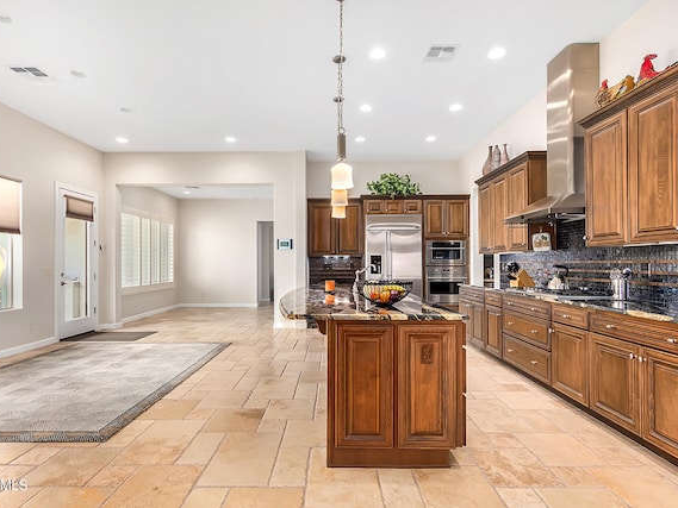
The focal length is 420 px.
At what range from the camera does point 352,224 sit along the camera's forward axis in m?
7.60

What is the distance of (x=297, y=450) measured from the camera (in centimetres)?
258

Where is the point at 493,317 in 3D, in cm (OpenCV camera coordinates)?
(175, 72, 480)

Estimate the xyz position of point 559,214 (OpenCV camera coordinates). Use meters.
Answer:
(2.13, -0.38, 4.11)

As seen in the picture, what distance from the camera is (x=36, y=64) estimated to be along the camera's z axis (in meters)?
3.95

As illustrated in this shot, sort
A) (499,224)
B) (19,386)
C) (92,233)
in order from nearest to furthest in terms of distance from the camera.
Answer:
1. (19,386)
2. (499,224)
3. (92,233)

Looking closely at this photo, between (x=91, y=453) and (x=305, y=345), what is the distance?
3.43 metres

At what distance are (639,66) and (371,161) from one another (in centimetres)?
482

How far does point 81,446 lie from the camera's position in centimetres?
259

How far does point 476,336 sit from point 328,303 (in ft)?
10.3

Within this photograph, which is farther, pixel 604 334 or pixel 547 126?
pixel 547 126

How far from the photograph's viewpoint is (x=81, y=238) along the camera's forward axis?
258 inches

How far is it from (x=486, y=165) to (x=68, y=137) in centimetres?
613

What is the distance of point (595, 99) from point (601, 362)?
93.7 inches

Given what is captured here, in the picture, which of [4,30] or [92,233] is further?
[92,233]

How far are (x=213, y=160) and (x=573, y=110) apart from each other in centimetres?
544

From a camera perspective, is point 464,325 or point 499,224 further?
point 499,224

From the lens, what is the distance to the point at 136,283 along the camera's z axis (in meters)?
8.43

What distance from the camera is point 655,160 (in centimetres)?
272

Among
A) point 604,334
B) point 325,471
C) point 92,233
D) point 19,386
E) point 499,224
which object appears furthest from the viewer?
point 92,233

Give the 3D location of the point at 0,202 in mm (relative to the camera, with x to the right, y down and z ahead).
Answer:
(-4078, -617, 4893)

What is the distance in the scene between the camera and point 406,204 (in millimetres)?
7357

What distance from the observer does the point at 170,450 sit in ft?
8.39
